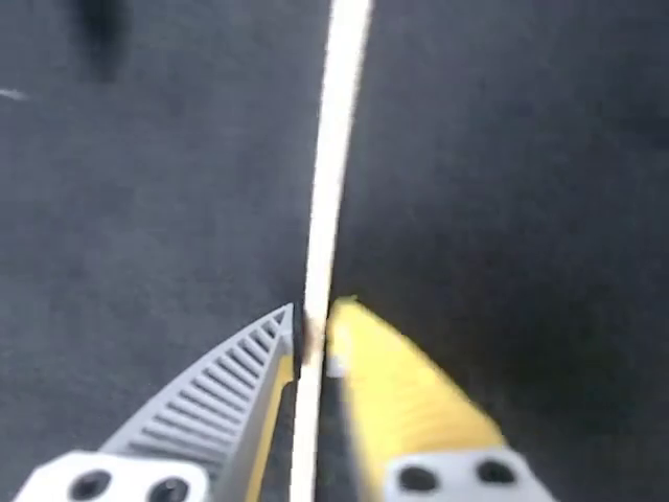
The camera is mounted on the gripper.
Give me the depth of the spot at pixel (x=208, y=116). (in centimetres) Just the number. 11.0
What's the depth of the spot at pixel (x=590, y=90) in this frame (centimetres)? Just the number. 10.4
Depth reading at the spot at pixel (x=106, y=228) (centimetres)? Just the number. 11.8
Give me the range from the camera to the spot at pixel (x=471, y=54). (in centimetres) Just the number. 10.3
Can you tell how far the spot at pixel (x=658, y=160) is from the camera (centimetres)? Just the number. 10.6
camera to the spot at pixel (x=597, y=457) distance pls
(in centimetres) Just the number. 12.7
